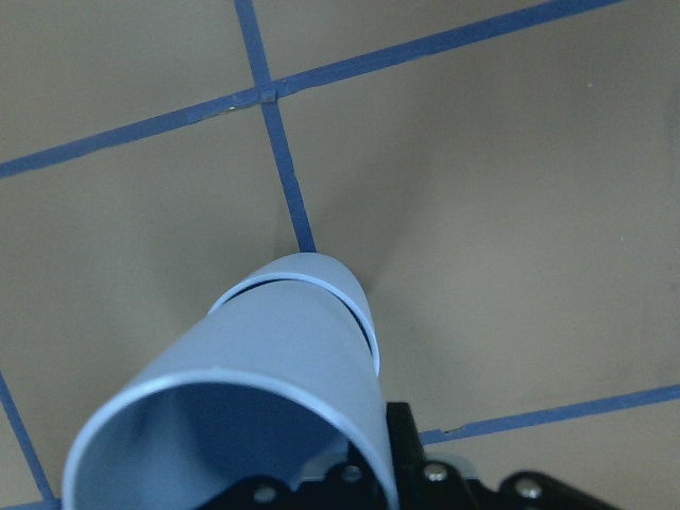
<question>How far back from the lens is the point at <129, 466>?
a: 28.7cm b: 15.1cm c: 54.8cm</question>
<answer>b</answer>
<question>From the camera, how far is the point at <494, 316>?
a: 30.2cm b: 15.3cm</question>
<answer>a</answer>
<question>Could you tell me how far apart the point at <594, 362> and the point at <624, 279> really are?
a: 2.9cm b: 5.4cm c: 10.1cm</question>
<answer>b</answer>
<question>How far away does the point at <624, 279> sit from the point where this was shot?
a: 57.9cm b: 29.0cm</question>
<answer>b</answer>
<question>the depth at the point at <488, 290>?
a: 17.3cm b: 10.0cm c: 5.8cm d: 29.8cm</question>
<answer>d</answer>
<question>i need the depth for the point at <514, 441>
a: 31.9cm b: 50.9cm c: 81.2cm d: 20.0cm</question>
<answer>a</answer>
